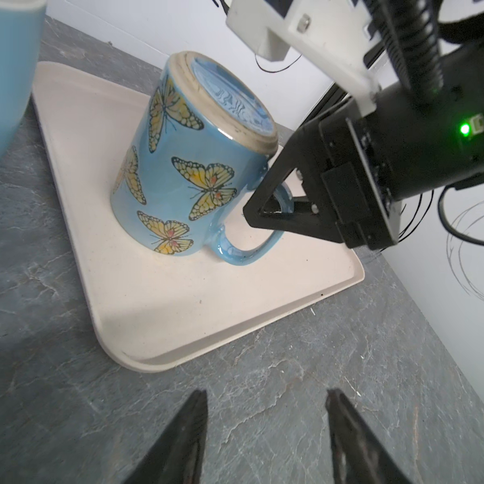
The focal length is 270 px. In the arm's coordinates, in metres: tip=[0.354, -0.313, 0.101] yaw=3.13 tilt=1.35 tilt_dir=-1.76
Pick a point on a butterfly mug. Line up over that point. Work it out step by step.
Butterfly mug: at (177, 167)
Where the gripper would land: (155, 459)
Error right in the image ≈ -0.057 m, ignoring height (the point only appears right of the landing spot because of the viewpoint)
Error up in the image ≈ 0.116 m
Image right, in the arm's axes = (cos(yaw), sin(yaw)) = (cos(3.13), sin(3.13)) = (-1.000, 0.012)
Image up, in the arm's axes = (-sin(yaw), cos(yaw)) = (-0.012, -1.000)
Move = error right · image right + error up · image up = -0.057 · (-1.000, 0.012) + 0.116 · (-0.012, -1.000) = (0.056, -0.117) m
New position = tip + move = (0.354, -0.313) + (0.056, -0.117) = (0.410, -0.430) m
Length of the move = √(0.056² + (-0.117)²) = 0.130 m
Lined up already (within 0.02 m)? 0.130 ≥ 0.02, so no
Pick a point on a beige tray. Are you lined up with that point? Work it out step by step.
Beige tray: at (219, 314)
Where the gripper would land: (155, 459)
Error right in the image ≈ 0.023 m
Error up in the image ≈ 0.092 m
Image right, in the arm's axes = (cos(yaw), sin(yaw)) = (cos(3.13), sin(3.13)) = (-1.000, 0.012)
Image up, in the arm's axes = (-sin(yaw), cos(yaw)) = (-0.012, -1.000)
Move = error right · image right + error up · image up = 0.023 · (-1.000, 0.012) + 0.092 · (-0.012, -1.000) = (-0.024, -0.092) m
New position = tip + move = (0.354, -0.313) + (-0.024, -0.092) = (0.330, -0.405) m
Length of the move = √((-0.024)² + (-0.092)²) = 0.095 m
Lined up (within 0.02 m)? 0.095 ≥ 0.02, so no
